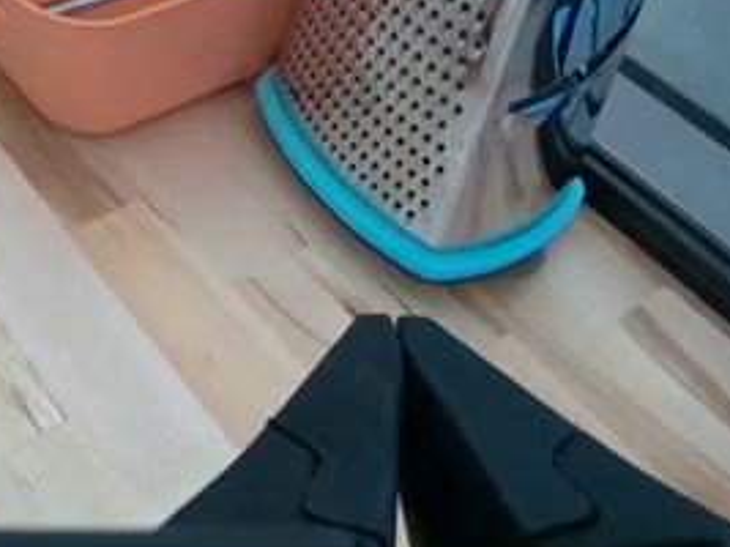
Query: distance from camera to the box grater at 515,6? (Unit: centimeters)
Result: 30.7 centimeters, roughly.
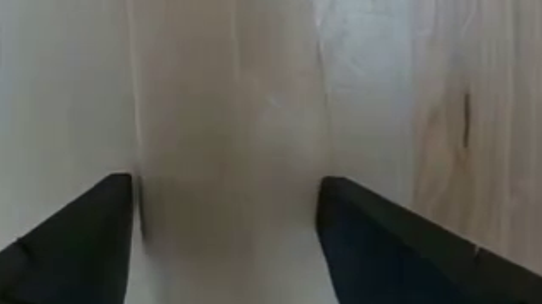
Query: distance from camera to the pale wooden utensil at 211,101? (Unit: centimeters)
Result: 9.9 centimeters, roughly.
